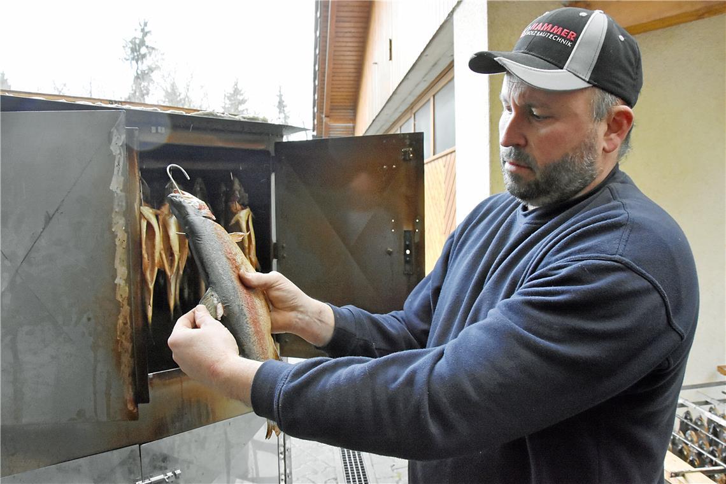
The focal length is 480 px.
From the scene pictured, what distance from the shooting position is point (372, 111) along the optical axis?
9.64 metres

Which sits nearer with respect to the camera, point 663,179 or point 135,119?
point 135,119

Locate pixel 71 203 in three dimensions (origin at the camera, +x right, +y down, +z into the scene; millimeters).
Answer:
(-1171, -155, 1911)

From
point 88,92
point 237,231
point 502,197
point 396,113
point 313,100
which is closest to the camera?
point 502,197

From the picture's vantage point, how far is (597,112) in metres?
1.20

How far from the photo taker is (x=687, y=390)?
3.19m

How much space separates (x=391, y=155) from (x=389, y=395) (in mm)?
2012

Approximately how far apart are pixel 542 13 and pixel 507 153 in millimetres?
2254

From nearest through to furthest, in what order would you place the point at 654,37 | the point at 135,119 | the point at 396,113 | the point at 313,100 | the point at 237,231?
the point at 135,119 < the point at 237,231 < the point at 654,37 < the point at 396,113 < the point at 313,100

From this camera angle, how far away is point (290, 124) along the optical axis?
8.45 feet

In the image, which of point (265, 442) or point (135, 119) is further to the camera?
point (265, 442)

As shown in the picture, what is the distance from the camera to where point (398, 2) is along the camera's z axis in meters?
6.39

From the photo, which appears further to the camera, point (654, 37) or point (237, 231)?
point (654, 37)

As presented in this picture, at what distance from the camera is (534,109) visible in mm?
1228

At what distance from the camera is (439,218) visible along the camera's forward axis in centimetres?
576

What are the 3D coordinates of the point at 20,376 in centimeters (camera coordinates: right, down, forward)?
(-137, 54, 191)

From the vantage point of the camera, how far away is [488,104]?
325cm

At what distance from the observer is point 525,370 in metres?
0.98

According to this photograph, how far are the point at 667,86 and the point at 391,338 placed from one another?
8.67 feet

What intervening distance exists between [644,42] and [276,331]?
2.96 metres

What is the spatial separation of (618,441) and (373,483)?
294 cm

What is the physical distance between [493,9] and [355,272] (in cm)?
197

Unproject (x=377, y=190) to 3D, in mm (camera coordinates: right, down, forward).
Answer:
(87, -311, 2895)
